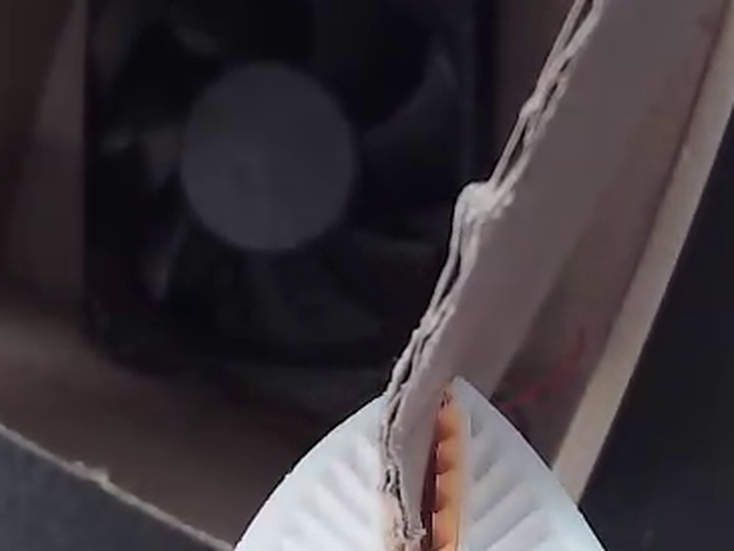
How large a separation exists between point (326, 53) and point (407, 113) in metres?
0.022

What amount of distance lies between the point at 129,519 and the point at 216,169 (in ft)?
0.354

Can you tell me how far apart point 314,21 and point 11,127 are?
0.093m

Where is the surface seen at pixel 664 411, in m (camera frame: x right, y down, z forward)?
(0.070, 0.032, 0.253)

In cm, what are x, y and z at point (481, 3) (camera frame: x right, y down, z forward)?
(2.5, -5.9, 23.4)

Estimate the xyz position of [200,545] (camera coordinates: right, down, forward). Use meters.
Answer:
(-0.045, 0.073, 0.287)

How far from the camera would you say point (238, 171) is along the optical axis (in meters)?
0.241

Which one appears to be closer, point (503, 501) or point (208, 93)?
point (503, 501)

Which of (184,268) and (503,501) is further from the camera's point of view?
(184,268)

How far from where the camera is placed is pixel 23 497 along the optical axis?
301mm

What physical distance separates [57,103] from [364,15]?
3.83 inches

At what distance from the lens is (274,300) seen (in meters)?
0.248

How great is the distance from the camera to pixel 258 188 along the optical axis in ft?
0.790

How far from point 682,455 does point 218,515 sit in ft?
0.377

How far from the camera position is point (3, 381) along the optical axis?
0.224 meters

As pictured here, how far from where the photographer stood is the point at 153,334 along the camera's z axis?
25.8cm

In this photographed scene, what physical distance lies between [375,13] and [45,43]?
3.83 inches

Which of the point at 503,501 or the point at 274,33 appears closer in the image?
the point at 503,501

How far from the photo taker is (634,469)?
256 mm

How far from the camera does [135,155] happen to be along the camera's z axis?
25.1 cm

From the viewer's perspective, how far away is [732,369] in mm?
248
